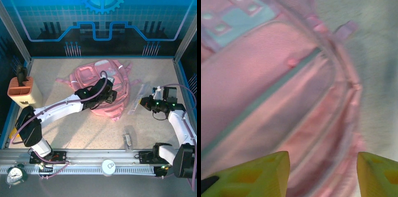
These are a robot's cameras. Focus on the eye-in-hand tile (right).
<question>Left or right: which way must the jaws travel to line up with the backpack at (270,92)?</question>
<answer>Left.</answer>
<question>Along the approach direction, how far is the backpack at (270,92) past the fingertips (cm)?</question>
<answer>Around 11.9 cm.</answer>
